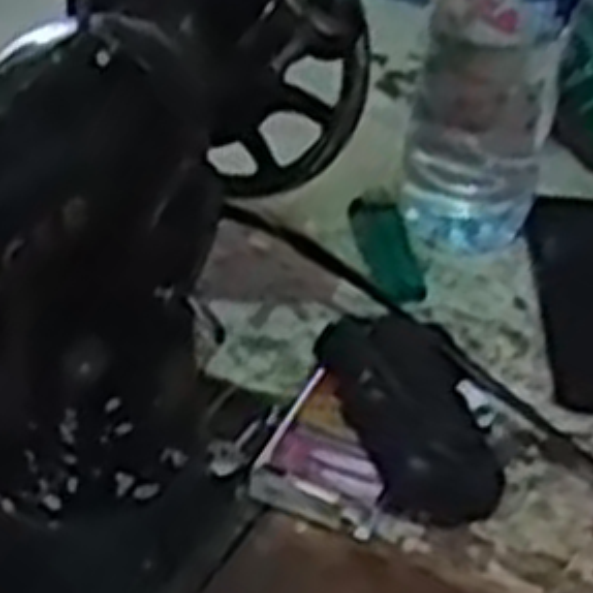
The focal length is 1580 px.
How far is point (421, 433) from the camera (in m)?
0.639
